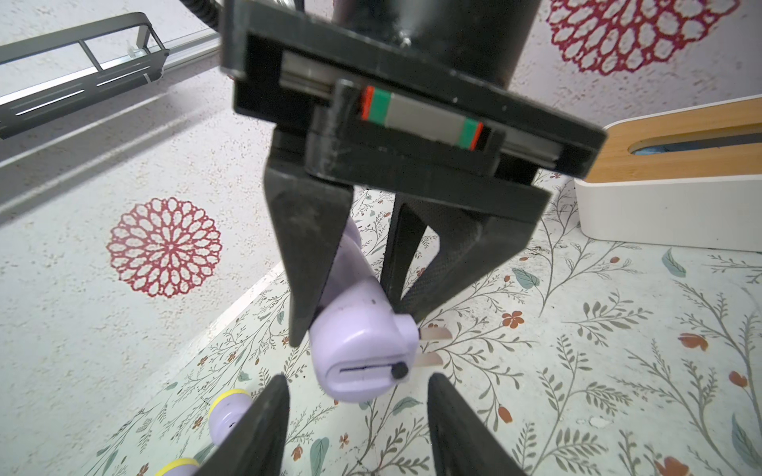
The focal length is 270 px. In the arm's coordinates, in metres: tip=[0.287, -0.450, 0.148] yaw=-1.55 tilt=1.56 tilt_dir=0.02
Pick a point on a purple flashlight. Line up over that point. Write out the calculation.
Purple flashlight: pixel (359, 349)
Going straight down, the gripper lands at: (363, 386)
Offset right in the picture ~ 0.007 m
Offset up in the picture ~ 0.000 m
Picture right, in the arm's axes = (cos(yaw), sin(yaw)) = (cos(-1.55), sin(-1.55)) = (0.021, -1.000)
Picture up, in the arm's axes = (-sin(yaw), cos(yaw)) = (1.000, 0.021)
Move = offset right * picture right + offset up * picture up = 0.007 * (0.021, -1.000) + 0.000 * (1.000, 0.021) = (0.000, -0.007) m
Target = tip + move = (0.287, -0.450) + (0.000, -0.007) = (0.287, -0.457) m
Length of the move = sqrt(0.000**2 + (-0.007)**2) = 0.007 m
Lined up before moving (within 0.02 m)? 0.007 < 0.02, so yes
